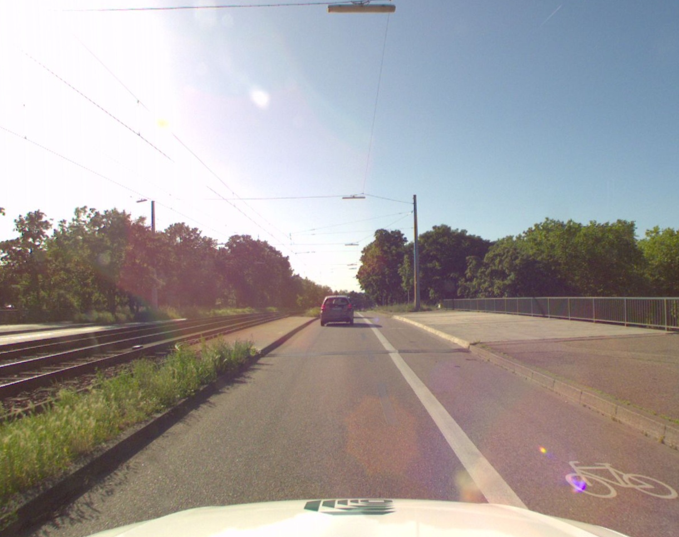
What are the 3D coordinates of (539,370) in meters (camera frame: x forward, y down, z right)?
(9.40, 1.77, 3.53)

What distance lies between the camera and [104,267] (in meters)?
39.5

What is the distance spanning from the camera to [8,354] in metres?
12.1

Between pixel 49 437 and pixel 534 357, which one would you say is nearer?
pixel 49 437

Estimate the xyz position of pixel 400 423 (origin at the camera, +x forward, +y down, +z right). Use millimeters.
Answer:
(6312, 1812, 735)

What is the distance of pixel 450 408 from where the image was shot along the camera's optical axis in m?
7.01

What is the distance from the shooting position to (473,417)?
21.6 ft

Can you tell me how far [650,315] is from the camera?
1662 centimetres

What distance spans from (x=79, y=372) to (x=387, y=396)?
17.2ft

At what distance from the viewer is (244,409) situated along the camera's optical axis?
23.7 ft

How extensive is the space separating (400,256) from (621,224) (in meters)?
25.2

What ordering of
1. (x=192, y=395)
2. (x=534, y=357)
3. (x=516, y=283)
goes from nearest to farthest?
(x=192, y=395)
(x=534, y=357)
(x=516, y=283)

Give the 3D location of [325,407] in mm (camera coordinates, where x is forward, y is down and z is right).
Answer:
(7267, 1875, -180)

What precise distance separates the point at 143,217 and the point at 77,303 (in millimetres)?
11308

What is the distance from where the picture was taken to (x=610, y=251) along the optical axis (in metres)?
57.0

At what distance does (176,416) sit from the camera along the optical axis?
6778 mm

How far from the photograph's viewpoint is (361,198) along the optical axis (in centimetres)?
3818

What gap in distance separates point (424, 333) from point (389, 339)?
298cm

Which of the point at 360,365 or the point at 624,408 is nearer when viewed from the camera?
the point at 624,408

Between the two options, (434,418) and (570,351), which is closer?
(434,418)

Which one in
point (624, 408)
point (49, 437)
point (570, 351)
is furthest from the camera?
point (570, 351)

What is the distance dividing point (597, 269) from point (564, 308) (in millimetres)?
40480

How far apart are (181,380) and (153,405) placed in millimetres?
1540
